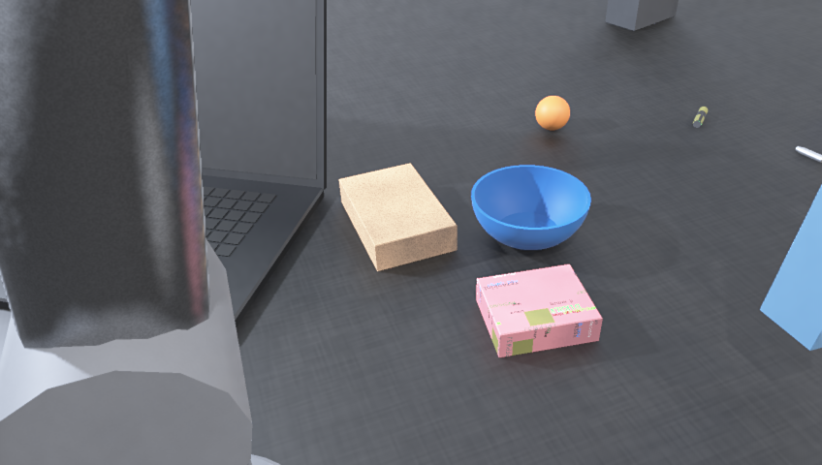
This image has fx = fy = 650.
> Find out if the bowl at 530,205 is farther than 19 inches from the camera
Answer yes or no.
Yes
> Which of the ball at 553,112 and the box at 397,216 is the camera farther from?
The ball
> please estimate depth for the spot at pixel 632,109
34.1 inches
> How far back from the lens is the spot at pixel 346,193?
26.6 inches
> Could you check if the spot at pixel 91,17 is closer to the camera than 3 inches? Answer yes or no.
No
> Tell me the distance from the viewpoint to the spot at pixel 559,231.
23.2 inches
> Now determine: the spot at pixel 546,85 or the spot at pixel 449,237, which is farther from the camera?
The spot at pixel 546,85
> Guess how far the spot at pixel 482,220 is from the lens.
24.1 inches
